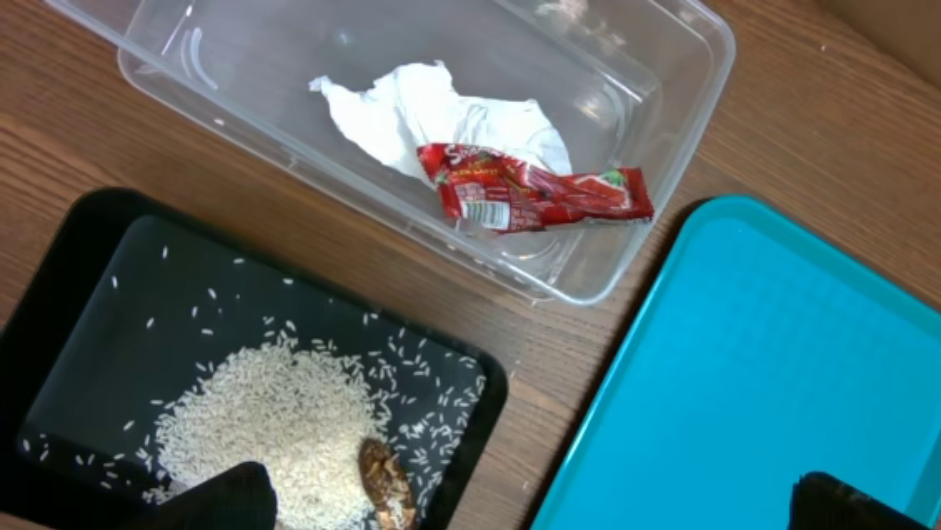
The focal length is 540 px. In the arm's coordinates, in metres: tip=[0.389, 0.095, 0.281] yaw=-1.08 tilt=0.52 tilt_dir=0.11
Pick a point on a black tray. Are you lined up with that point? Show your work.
Black tray: pixel (87, 367)
Going straight down, the gripper lands at: (447, 360)
Gap right in the picture ≈ -0.218 m
Gap up in the picture ≈ -0.003 m
Picture right, in the arm's axes = (cos(yaw), sin(yaw)) = (cos(-1.08), sin(-1.08)) = (0.471, -0.882)
Picture up, in the arm's axes = (-sin(yaw), cos(yaw)) = (0.882, 0.471)
Move = gap right × picture right + gap up × picture up = -0.218 × (0.471, -0.882) + (-0.003) × (0.882, 0.471) = (-0.105, 0.191) m
Target = tip + move = (0.389, 0.095) + (-0.105, 0.191) = (0.284, 0.286) m
Distance to move = √((-0.105)² + 0.191²) = 0.218 m
Lined up (within 0.02 m)? 0.218 ≥ 0.02, so no
